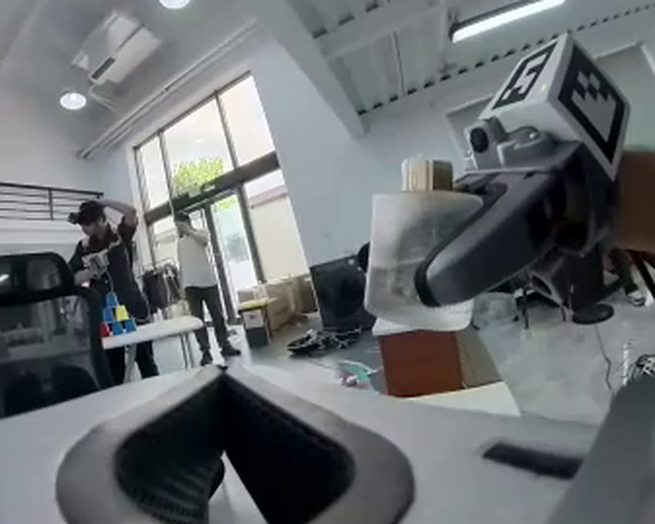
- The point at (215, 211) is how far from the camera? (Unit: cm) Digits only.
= 514
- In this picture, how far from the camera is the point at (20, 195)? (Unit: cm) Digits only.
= 360
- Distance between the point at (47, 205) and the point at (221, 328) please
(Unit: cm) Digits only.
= 489
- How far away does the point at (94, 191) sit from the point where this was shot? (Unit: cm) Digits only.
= 538
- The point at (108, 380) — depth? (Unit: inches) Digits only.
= 32
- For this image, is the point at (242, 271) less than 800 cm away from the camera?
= Yes.
